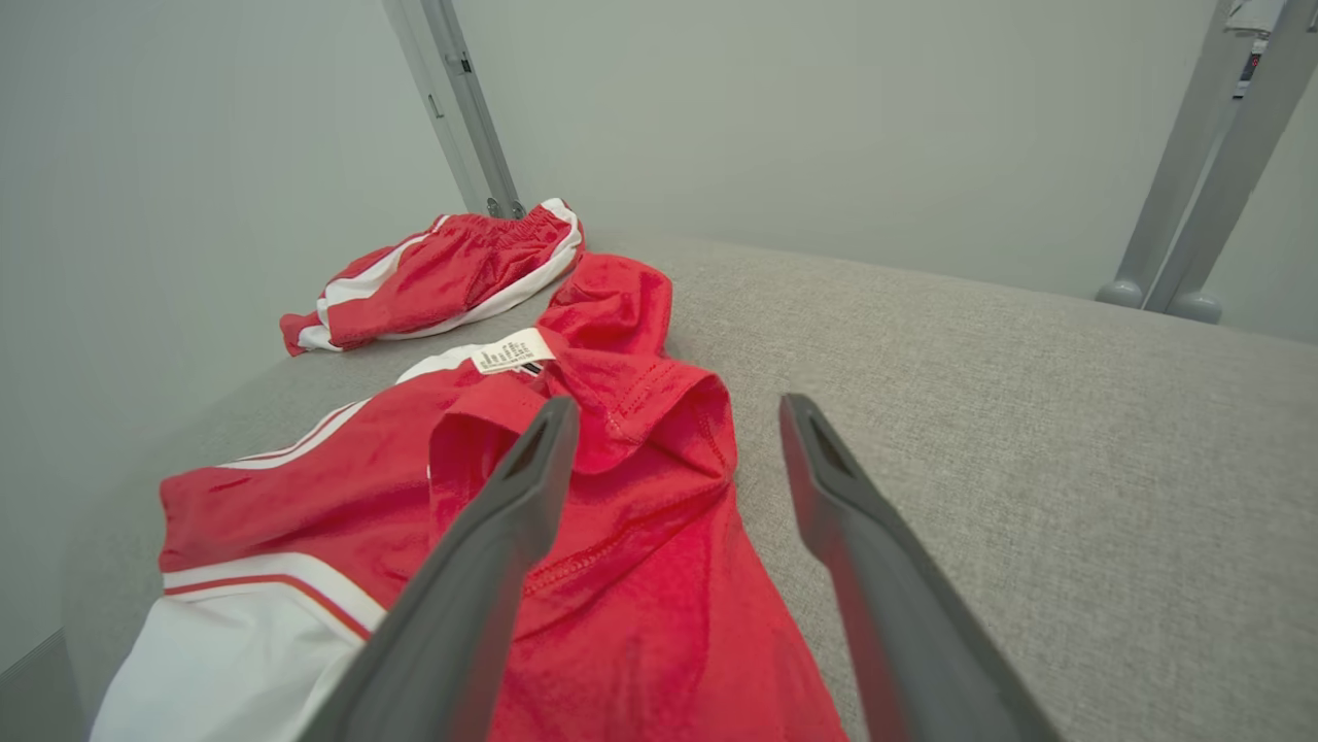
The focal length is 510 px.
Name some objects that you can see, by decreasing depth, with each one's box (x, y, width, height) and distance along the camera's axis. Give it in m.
- red and white jacket: [280, 199, 305, 157], 0.376 m
- red and white jacket: [93, 254, 751, 488], 0.173 m

